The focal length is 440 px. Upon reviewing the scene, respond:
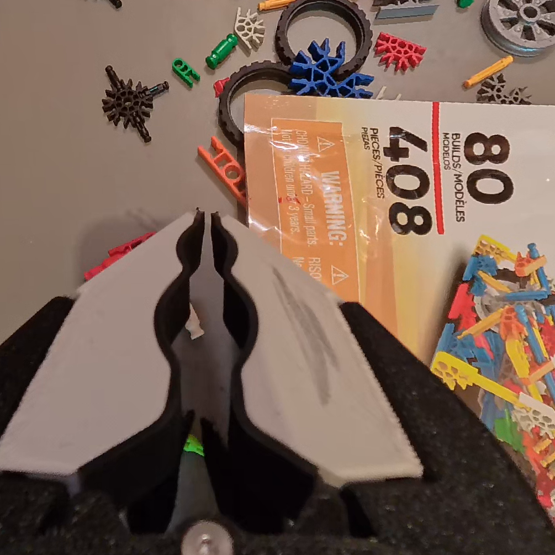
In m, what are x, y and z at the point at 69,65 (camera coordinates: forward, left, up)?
(0.194, 0.100, 0.101)

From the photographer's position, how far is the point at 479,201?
0.674 ft

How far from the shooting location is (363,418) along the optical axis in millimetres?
75

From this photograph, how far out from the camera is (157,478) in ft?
0.24

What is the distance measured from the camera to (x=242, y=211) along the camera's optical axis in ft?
0.64

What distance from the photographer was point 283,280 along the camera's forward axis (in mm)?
104

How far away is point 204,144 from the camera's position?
0.20 m

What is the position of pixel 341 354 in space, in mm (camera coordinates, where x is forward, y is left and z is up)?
(87, -11, -14)

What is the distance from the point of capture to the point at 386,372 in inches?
3.31

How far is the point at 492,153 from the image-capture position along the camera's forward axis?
209 millimetres

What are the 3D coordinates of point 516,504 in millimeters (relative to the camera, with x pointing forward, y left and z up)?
(67, -31, -30)

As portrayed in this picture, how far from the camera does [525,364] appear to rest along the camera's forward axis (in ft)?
0.64
